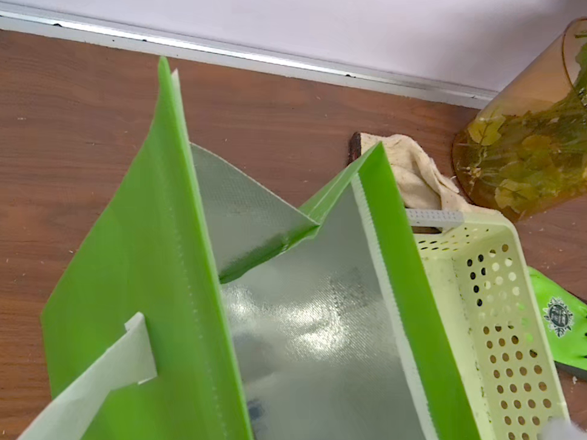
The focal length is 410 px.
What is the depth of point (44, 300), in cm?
36.1
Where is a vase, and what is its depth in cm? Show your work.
Location: (536, 151)
Edge pixels: (515, 78), (565, 200)
Apparent size = √((565 - 515)² + (200 - 78)²) = 132 px
Real size ≈ 14.6 cm
Depth = focal length × real size / apparent size = 410 × 14.6 / 132 = 45.3 cm
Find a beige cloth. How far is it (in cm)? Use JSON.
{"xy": [427, 189], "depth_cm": 50.1}
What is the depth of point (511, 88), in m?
0.49
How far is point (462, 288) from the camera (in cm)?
48.8
